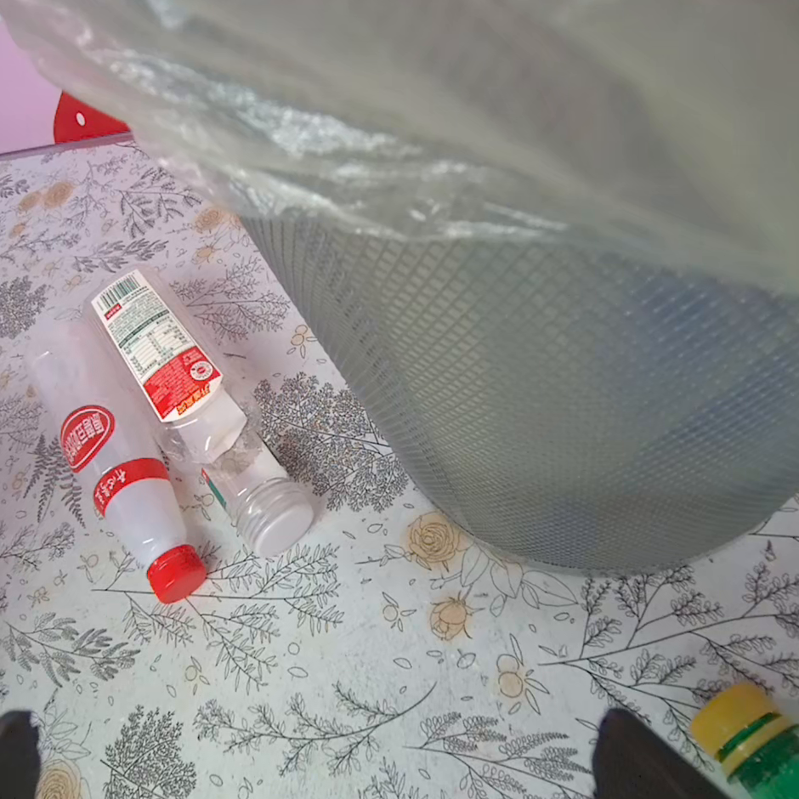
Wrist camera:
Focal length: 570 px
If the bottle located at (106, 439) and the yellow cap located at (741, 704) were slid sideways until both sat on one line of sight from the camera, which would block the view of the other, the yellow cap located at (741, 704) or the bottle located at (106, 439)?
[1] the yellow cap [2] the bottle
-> 1
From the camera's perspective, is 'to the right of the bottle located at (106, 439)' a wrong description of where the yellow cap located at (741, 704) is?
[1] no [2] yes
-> 1
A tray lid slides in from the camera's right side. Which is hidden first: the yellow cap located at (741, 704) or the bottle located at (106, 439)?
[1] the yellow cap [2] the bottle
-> 1
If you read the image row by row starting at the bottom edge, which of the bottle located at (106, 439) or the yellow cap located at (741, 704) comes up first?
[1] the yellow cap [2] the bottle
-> 1
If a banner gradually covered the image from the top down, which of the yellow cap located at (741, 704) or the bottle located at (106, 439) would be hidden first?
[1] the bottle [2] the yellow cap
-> 1
